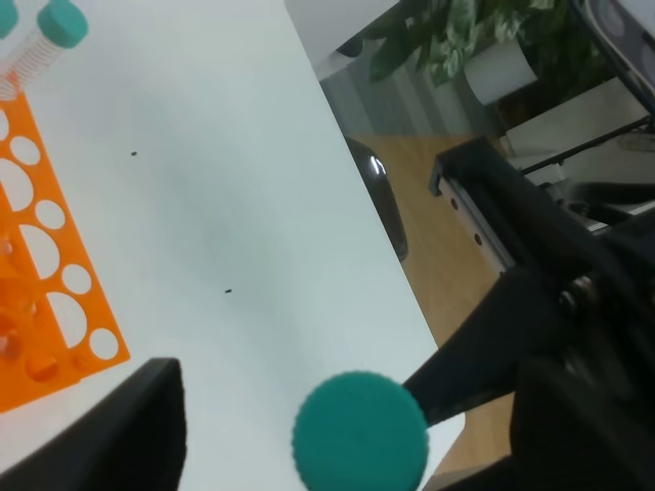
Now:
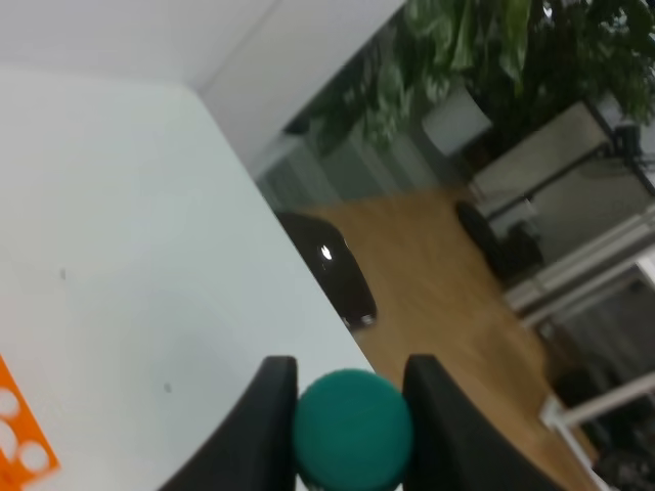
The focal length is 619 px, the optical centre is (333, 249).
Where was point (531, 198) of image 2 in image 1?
[562, 163]
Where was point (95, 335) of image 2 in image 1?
[158, 225]
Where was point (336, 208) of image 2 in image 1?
[366, 140]
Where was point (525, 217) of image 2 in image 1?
[552, 180]
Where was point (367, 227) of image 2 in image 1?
[395, 165]
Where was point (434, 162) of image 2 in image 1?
[470, 109]
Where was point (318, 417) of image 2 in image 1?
moved
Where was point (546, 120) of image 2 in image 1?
[593, 83]
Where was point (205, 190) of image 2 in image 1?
[274, 92]
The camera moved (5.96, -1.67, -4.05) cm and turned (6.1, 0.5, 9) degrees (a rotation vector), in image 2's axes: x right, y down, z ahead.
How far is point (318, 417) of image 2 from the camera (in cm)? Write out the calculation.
Same point in image 1: it moved, so can't triangulate
Depth by eye ≈ 10.3 cm
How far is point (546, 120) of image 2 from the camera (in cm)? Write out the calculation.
Same point in image 1: (593, 83)
Lens distortion: small
Without the rotation = (593, 83) rotated by (-6.1, -0.5, -9) degrees = (557, 115)
Parallax in x = 557 - 546 = 11 px
Pixels from centre = 557 - 333 = 224 px
Depth = (focal length * move right - pixels from centre * move ahead) / parallax = (619 * 5.96 - 224 * (-4.05)) / 11 = (3689.24 - (-907.2)) / 11 = 4596.44 / 11 = 417.9 cm
